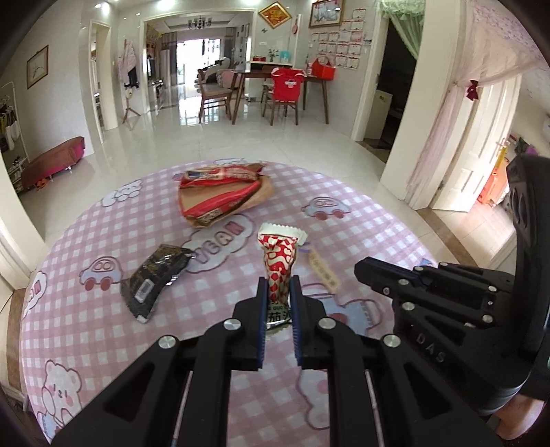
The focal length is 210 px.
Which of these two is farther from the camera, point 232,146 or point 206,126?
point 206,126

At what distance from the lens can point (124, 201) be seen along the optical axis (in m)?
0.250

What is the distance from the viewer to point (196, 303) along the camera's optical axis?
0.558 feet

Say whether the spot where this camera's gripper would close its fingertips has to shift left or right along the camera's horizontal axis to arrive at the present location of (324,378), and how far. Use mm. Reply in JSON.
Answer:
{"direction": "right", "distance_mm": 37}

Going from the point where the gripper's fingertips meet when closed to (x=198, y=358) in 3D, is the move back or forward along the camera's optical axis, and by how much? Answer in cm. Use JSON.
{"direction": "back", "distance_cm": 7.5}

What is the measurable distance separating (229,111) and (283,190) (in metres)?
2.869

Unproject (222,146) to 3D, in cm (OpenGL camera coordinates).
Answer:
(-55.6, 86.4, -199.9)

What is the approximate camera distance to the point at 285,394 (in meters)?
0.123

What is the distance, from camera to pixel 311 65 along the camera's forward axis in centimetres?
242.2

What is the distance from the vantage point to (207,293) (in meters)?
0.178

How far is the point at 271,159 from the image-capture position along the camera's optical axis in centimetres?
185.4

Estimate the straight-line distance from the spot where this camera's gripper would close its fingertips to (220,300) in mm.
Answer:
72

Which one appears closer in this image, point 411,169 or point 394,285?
point 394,285

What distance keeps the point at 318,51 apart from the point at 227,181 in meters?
3.681

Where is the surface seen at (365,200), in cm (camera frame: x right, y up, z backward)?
(13.5, 4.6, -30.2)

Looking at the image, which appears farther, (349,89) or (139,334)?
(349,89)

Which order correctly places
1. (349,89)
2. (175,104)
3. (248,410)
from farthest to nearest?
(175,104) > (349,89) > (248,410)

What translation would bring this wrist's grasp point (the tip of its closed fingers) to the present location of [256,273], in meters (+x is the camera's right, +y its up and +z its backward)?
(-0.020, -0.006, -0.070)

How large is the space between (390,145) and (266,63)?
2719 mm

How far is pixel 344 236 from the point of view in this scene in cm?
24.5

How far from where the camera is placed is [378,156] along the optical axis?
2246mm

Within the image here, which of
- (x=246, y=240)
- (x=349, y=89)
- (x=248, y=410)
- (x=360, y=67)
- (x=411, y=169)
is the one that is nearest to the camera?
(x=248, y=410)

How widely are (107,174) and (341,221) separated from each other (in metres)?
2.294

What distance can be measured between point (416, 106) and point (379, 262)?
1.747 m

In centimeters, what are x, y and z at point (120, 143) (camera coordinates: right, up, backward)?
(-211.8, 117.3, -209.7)

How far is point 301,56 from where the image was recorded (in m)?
2.879

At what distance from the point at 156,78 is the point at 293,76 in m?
3.701
